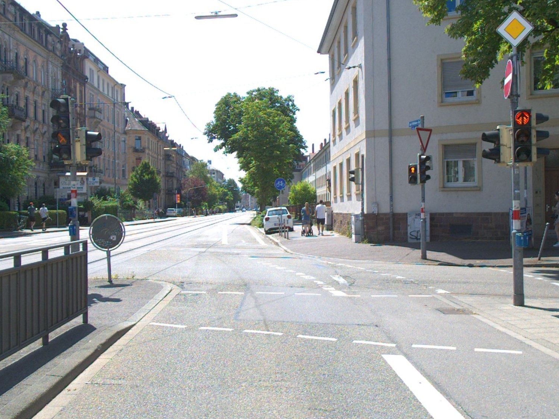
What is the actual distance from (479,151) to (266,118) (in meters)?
31.2

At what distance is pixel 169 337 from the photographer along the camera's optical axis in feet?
23.9

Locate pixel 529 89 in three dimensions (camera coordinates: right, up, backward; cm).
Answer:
(873, 401, -2133)

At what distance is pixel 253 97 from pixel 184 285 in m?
52.5

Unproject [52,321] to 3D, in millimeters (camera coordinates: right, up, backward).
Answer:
(-2386, -1121, -6313)

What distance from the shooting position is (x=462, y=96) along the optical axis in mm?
26444

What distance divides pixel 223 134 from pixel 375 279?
49209mm

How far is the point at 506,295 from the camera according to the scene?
35.8 feet

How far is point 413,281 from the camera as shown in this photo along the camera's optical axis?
1289cm

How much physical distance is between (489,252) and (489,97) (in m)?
6.02

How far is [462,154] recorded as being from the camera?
2240 cm

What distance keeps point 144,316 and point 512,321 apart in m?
5.18

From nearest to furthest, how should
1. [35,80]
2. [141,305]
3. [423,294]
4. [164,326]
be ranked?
[164,326]
[141,305]
[423,294]
[35,80]

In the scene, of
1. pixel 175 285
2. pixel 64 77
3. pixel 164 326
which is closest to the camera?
pixel 164 326

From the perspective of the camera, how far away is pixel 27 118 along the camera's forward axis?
56.3 m

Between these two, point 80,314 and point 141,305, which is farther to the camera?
point 141,305

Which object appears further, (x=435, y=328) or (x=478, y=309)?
(x=478, y=309)

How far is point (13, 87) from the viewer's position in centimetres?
5257

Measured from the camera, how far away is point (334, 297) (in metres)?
10.7

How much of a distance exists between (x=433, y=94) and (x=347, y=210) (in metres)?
7.93

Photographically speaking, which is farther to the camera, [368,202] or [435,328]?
[368,202]

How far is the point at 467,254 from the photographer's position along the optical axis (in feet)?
61.3

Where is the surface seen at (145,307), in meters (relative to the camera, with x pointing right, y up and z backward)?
(-2.03, -1.41, -9.11)
